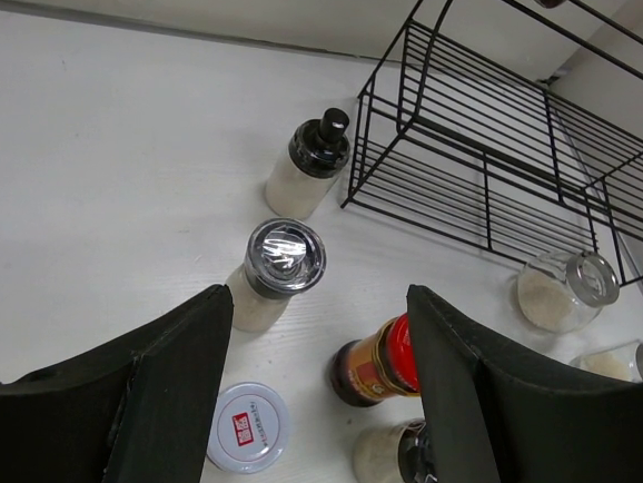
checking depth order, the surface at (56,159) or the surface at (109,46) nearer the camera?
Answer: the surface at (56,159)
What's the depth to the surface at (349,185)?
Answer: 54.4 cm
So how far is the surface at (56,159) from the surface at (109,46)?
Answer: 16.6 cm
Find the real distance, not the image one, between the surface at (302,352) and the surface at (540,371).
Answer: 38.1 cm
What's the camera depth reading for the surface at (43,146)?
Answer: 43.1 cm
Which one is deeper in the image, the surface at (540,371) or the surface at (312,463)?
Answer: the surface at (312,463)
